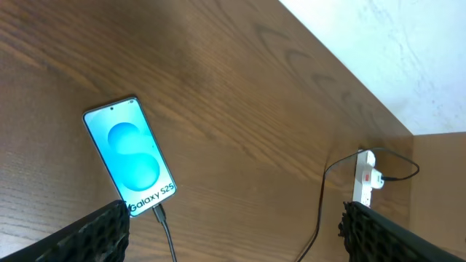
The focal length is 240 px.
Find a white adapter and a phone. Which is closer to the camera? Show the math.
White adapter: at (368, 177), depth ≈ 62.6 cm
Phone: at (115, 122), depth ≈ 29.8 cm
Comparison: 29.8 < 62.6
Answer: phone
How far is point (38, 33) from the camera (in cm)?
26.4
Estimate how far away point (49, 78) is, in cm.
26.7
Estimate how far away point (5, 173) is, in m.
0.241
